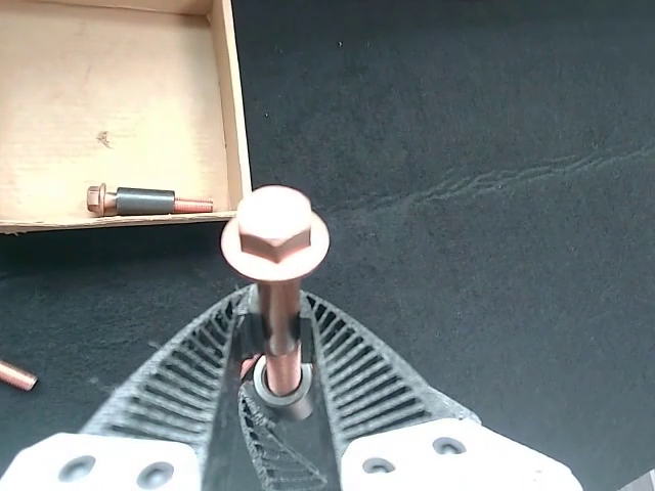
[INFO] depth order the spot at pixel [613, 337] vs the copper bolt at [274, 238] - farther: The spot at pixel [613, 337]
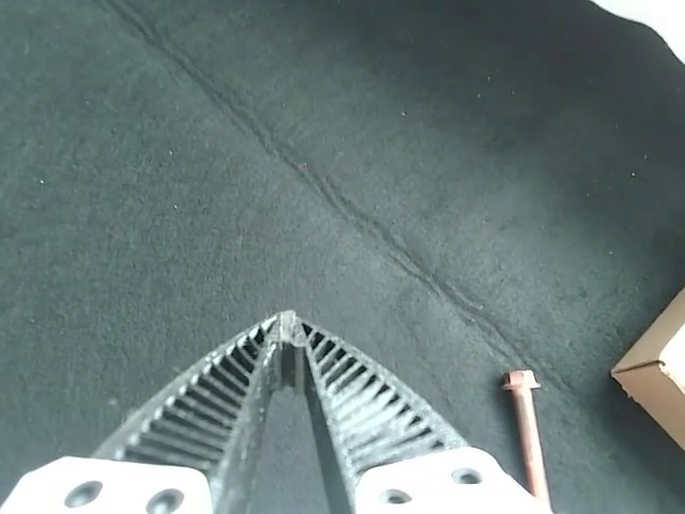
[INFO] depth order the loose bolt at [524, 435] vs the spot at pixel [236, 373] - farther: The loose bolt at [524, 435]
